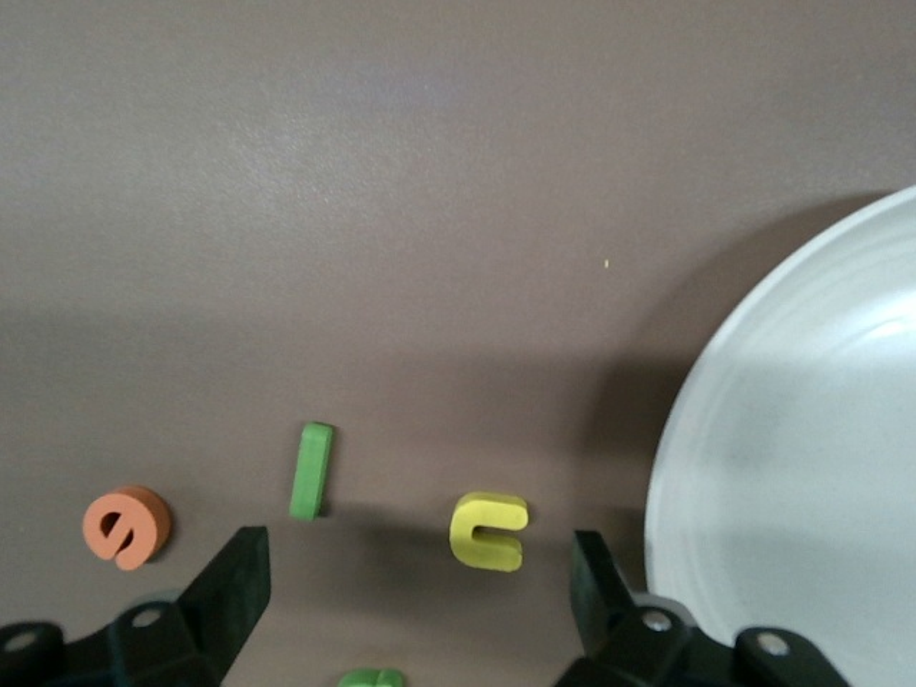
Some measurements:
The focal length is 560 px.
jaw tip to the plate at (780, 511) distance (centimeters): 11.1
